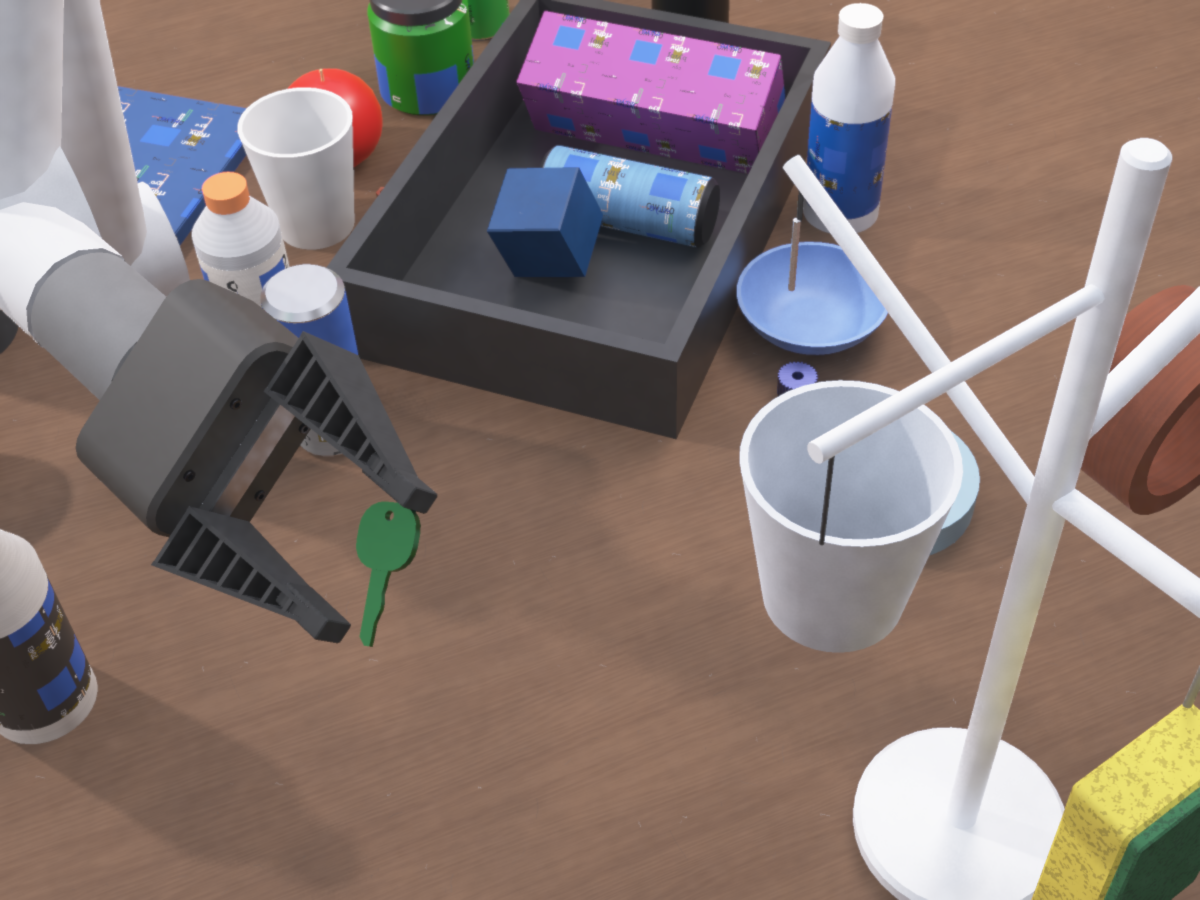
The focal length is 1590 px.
At what distance from the camera does the cup located at (864, 503) appear?
(A) 1556 millimetres
(B) 1005 millimetres
(C) 649 millimetres
=> (C)
Would you say the cube located at (545, 222) is behind the key located at (384, 555), depth-wise, from the camera's view?
(A) Yes
(B) No
=> (A)
Say which is nearer to the lens: point (294, 280) or the box located at (651, 91).
(A) the box located at (651, 91)
(B) point (294, 280)
=> (B)
Which lies at a shorter distance from the camera: point (0, 314) or point (3, 555)?
(A) point (0, 314)
(B) point (3, 555)
=> (B)
Quick one: depth of point (266, 492)?
(A) 1297 millimetres
(B) 663 millimetres
=> (B)
How much further away from here is point (543, 131) than point (423, 320)?
(A) 485 millimetres
(B) 224 millimetres
=> (B)
In the actual world, the box located at (651, 91) is how far from the key located at (384, 555)?
(A) 1857 millimetres
(B) 718 millimetres
(C) 1155 millimetres
(D) 2986 millimetres
=> (B)
Find the distance between point (963, 725) and the camera.
(A) 1821 millimetres
(B) 1301 millimetres
(C) 929 millimetres
(D) 663 millimetres
=> (C)
